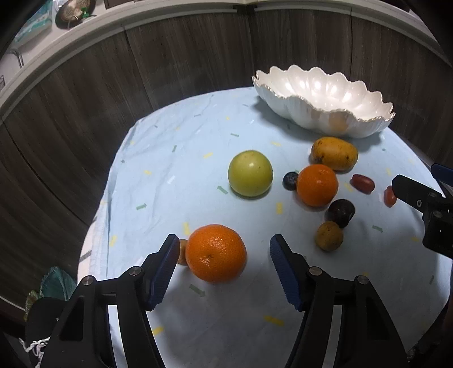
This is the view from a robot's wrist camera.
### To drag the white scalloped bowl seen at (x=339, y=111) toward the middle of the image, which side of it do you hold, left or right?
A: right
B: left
B

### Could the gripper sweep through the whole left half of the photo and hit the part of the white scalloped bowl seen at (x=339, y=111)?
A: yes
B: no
B

